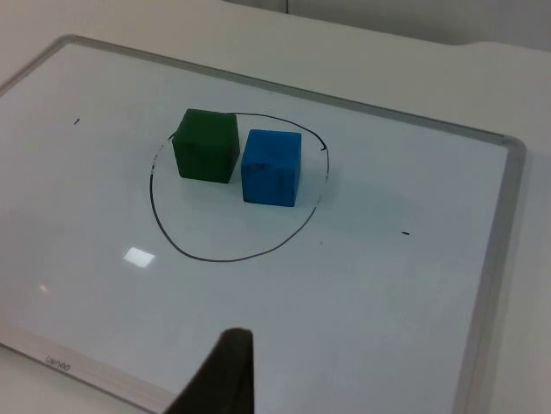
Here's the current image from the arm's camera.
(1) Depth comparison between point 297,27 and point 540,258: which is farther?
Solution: point 297,27
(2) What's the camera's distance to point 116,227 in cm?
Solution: 49.2
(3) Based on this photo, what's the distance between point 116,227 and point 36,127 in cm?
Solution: 18.6
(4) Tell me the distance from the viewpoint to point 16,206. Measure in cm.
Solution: 51.3
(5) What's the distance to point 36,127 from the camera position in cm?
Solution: 59.2
